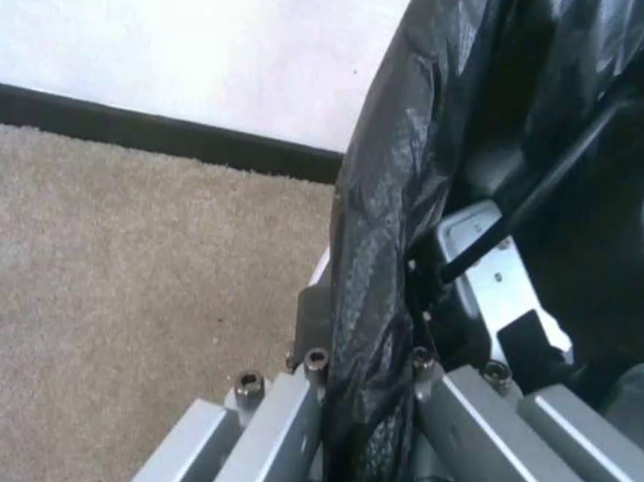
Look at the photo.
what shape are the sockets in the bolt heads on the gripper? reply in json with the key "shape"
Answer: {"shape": "hexagonal"}
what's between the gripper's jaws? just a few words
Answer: crinkly black plastic, like a bin bag
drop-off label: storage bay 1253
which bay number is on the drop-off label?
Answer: the label says bay 1253.
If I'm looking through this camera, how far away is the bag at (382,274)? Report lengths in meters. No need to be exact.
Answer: 0.10
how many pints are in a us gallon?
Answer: 8 us pints
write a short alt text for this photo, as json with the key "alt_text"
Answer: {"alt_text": "a robot gripper and shiny black plastic above a beige carpet, beside a pale wall with a dark skirting board"}
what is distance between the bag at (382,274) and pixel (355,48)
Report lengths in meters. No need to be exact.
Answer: 0.41
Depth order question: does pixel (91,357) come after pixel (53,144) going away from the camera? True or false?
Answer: False
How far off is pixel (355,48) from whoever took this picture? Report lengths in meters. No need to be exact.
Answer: 0.46
